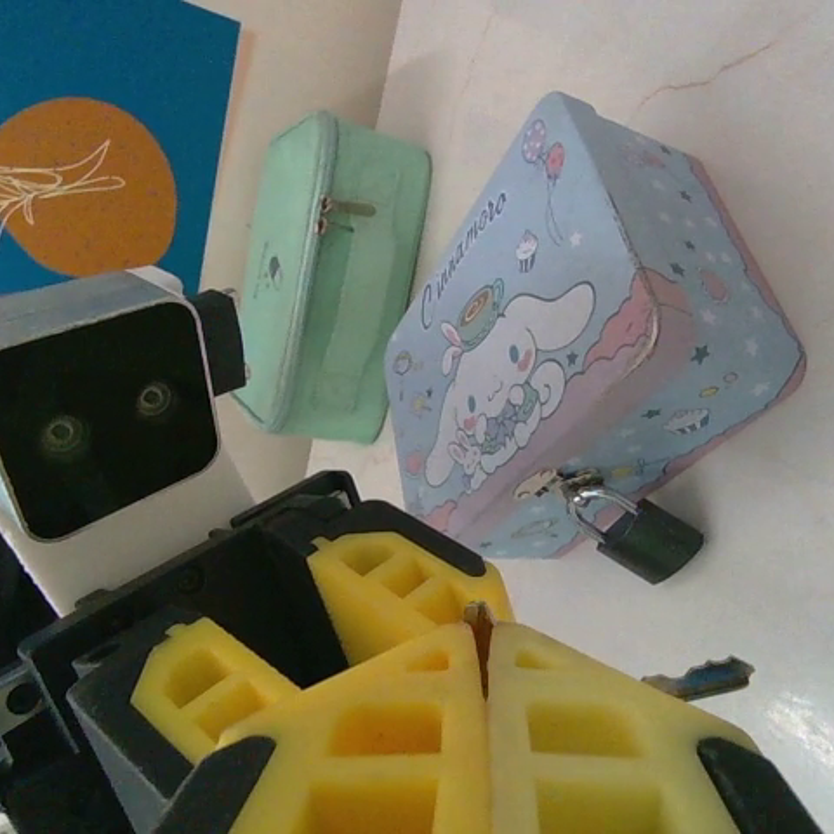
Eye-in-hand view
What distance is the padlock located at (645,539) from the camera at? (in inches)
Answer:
Around 10.3 inches.
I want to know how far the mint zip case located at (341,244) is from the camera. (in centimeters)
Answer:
About 50.0 centimeters.
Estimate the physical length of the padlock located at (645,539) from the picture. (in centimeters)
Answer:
It measures roughly 5.1 centimeters.
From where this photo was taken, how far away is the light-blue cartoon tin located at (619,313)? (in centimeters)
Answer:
21.2 centimeters.
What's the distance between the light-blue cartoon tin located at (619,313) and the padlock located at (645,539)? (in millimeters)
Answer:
Somewhere around 96 millimeters.
